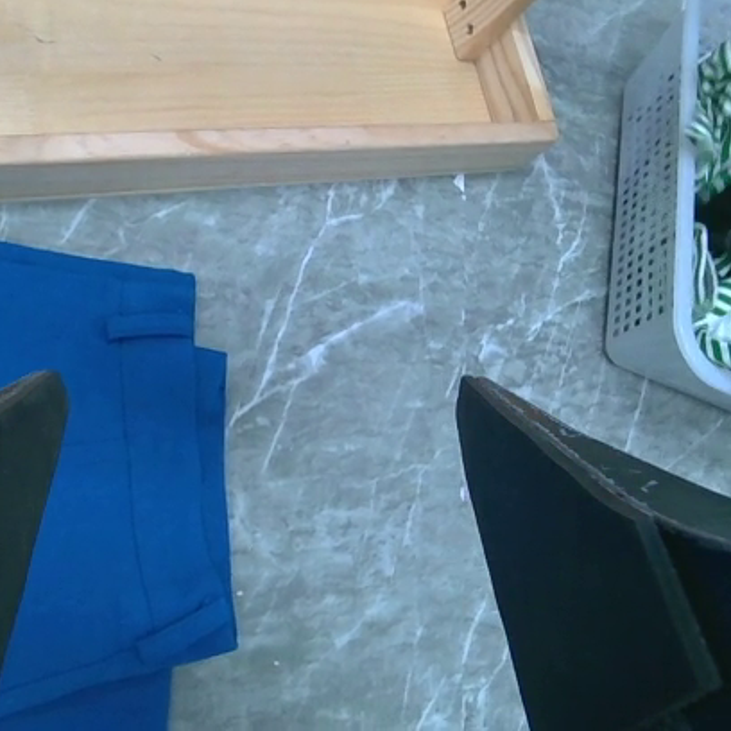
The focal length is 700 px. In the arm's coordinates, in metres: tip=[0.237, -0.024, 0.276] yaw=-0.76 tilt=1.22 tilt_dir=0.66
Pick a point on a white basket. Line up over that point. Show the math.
White basket: pixel (651, 341)
Going straight down, the gripper lands at: (101, 466)
Offset right in the picture ≈ 0.357 m
Offset up in the picture ≈ 0.098 m
Picture right, in the arm's axes = (cos(yaw), sin(yaw)) = (cos(-0.76), sin(-0.76)) = (0.725, -0.689)
Picture up, in the arm's axes = (-sin(yaw), cos(yaw)) = (0.689, 0.725)
Move = offset right · picture right + offset up · picture up = 0.357 · (0.725, -0.689) + 0.098 · (0.689, 0.725) = (0.326, -0.175) m
New position = tip + move = (0.237, -0.024) + (0.326, -0.175) = (0.563, -0.199) m
Length of the move = √(0.326² + (-0.175)²) = 0.370 m
Lined up before the move (within 0.02 m)? 0.370 ≥ 0.02, so no
